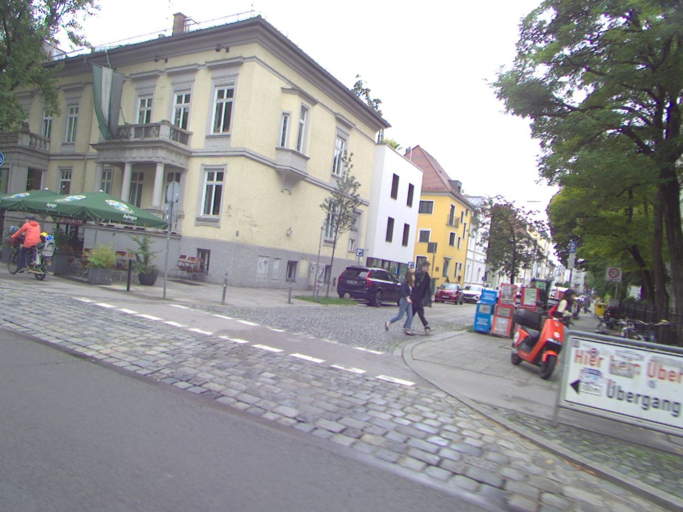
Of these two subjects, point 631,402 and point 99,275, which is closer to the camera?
point 631,402

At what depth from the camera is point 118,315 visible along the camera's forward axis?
28.2 ft

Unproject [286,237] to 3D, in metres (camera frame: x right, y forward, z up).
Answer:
(-2.81, 23.43, 0.92)

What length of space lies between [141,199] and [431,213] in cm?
3181

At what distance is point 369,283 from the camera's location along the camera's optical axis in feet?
69.1

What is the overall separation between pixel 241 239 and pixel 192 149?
16.4 feet

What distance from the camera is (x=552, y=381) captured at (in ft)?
25.9

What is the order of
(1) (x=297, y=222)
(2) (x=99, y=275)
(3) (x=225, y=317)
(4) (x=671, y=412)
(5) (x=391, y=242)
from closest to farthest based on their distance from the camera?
(4) (x=671, y=412) < (3) (x=225, y=317) < (2) (x=99, y=275) < (1) (x=297, y=222) < (5) (x=391, y=242)

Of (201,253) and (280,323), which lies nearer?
(280,323)

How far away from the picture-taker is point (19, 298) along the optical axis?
9046 mm

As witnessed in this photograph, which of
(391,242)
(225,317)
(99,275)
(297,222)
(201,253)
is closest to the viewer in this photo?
(225,317)

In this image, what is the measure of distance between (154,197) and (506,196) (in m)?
14.6

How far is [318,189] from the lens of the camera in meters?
25.7

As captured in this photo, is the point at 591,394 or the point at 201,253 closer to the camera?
the point at 591,394

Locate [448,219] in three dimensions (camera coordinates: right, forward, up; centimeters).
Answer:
(1086, 4823, 357)

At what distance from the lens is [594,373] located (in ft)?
16.5

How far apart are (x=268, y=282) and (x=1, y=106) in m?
12.8

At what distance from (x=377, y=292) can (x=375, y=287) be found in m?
0.25

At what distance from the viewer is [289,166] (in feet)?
72.8

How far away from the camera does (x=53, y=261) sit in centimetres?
1219

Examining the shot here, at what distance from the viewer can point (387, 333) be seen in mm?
11633

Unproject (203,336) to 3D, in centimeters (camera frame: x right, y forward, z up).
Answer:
(-234, 772, -131)

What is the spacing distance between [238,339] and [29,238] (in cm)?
912
